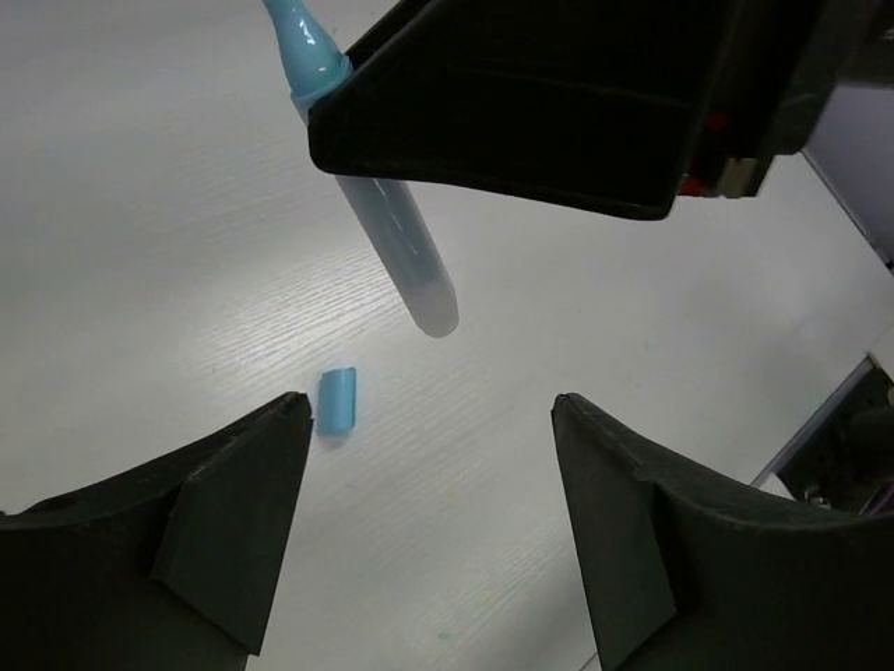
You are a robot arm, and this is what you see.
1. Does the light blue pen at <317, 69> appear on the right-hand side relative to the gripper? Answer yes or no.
no
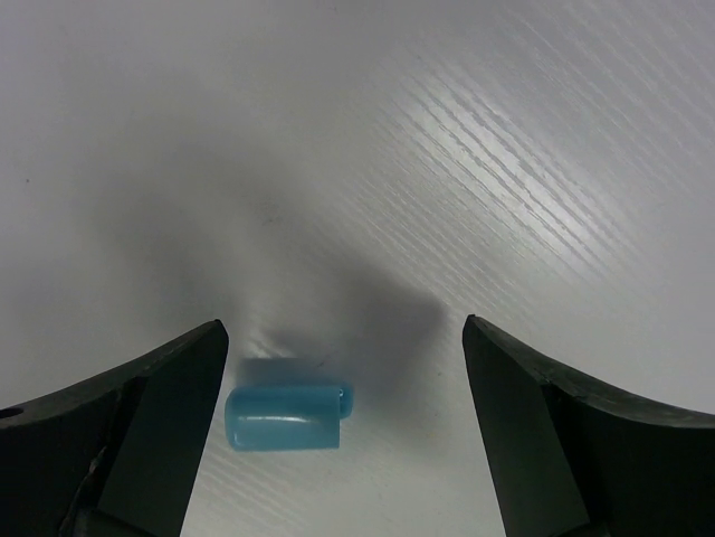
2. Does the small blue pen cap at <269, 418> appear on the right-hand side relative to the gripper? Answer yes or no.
no
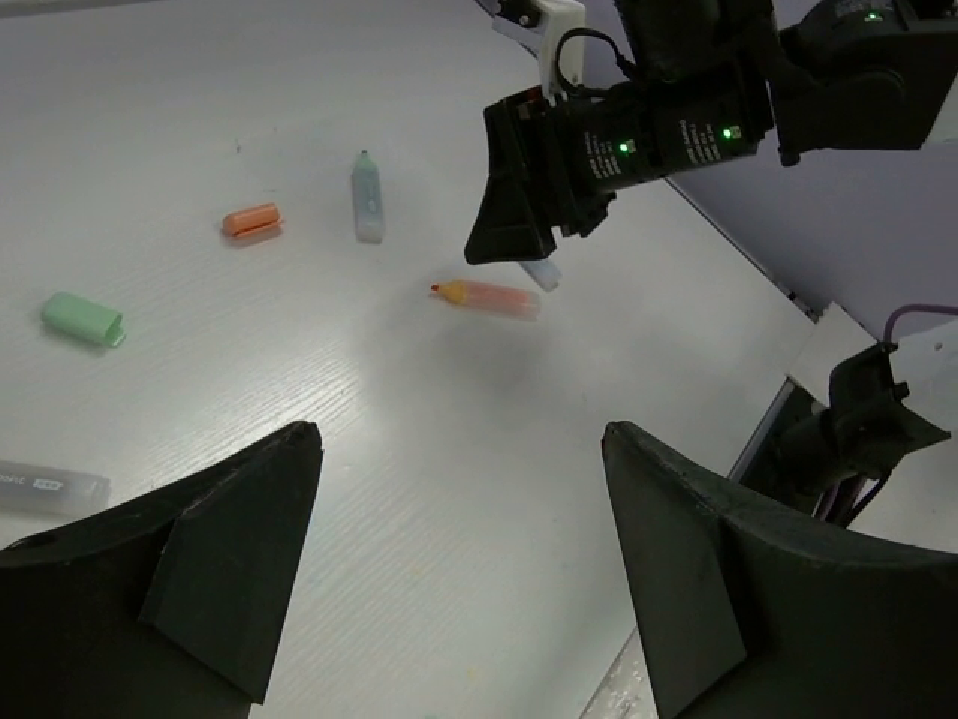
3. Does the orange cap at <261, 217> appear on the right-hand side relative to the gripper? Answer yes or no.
no
